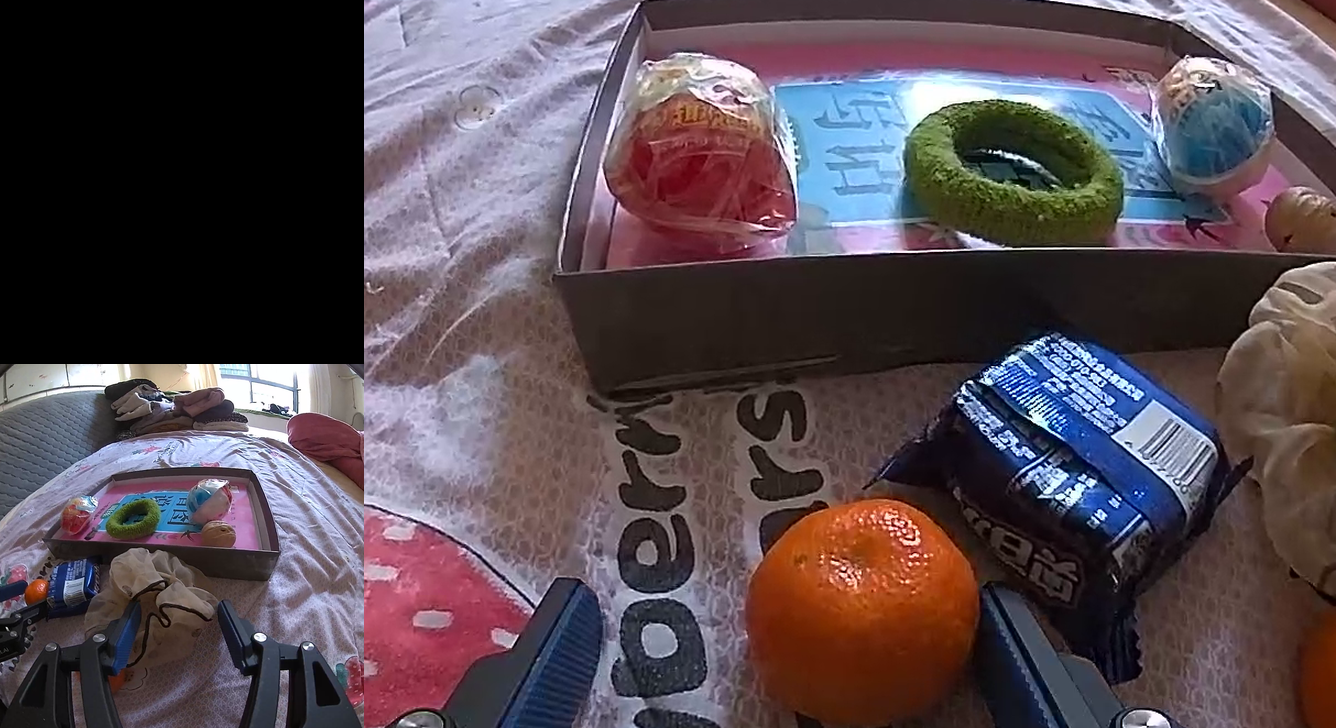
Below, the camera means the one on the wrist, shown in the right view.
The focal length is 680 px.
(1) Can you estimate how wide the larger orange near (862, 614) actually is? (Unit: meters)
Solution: 0.039m, roughly.
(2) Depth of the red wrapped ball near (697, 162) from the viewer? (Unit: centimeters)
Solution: It's roughly 16.5cm from the lens.
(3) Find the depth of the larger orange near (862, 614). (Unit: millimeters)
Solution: I'd say 100mm.
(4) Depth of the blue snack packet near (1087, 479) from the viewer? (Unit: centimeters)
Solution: The camera is 11.4cm from the blue snack packet near (1087, 479).
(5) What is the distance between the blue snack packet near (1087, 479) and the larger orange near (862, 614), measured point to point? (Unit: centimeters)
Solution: Roughly 4.8cm.
